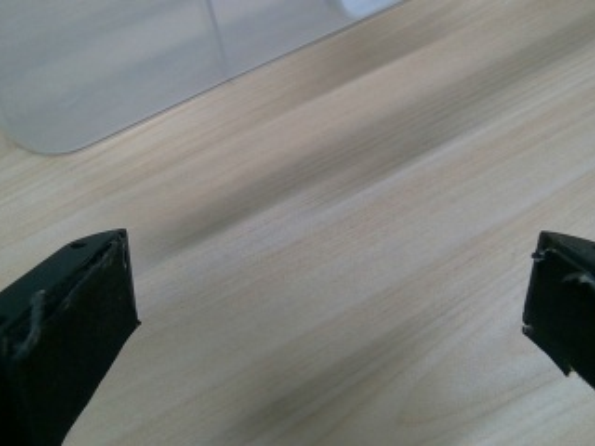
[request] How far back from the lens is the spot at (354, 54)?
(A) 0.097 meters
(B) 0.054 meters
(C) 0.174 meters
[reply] C
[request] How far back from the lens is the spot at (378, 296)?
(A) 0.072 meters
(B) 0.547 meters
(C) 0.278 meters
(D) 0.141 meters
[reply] D
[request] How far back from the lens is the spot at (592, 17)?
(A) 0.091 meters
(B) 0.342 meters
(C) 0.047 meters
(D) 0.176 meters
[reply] D
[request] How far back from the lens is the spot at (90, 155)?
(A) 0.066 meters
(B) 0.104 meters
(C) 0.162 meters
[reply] C
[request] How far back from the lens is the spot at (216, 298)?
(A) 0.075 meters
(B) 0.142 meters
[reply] B
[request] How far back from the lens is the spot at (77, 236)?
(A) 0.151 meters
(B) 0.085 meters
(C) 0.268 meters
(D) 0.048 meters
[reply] A
